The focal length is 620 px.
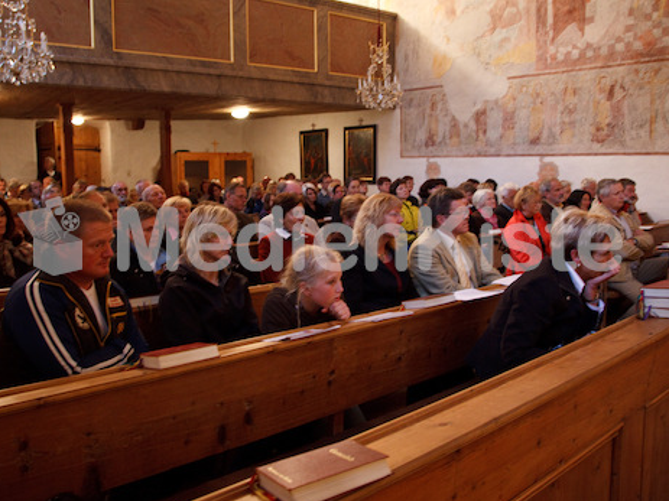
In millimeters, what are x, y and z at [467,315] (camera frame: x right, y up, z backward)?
(806, -394, -3821)

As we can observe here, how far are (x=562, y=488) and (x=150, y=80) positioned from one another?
377 inches

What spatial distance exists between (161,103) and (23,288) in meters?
10.4

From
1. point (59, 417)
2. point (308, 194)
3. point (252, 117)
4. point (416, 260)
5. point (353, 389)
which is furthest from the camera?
point (252, 117)

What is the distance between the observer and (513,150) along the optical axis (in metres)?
12.6

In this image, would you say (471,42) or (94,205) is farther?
(471,42)

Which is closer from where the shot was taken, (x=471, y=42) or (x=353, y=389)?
(x=353, y=389)

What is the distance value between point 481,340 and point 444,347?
0.39 m

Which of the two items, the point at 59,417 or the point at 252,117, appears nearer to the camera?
the point at 59,417

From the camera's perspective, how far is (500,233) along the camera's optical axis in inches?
298

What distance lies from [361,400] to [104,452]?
4.37 ft

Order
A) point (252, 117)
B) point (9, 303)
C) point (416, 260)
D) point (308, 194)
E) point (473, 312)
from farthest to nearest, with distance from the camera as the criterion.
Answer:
point (252, 117) > point (308, 194) > point (416, 260) > point (473, 312) > point (9, 303)

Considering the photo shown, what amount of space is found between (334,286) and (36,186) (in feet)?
32.1

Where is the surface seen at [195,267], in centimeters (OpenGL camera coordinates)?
(-74, -9, -330)

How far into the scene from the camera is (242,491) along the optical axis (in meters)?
1.41

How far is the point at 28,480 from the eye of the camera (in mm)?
2021

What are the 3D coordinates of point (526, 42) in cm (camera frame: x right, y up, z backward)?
(375, 406, -1225)

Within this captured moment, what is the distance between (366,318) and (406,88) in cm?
1193

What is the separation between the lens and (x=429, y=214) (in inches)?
198

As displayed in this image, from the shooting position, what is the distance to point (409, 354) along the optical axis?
11.1 ft

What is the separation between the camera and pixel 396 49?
1448 centimetres

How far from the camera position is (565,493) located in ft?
7.20

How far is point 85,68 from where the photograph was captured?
9.47 m
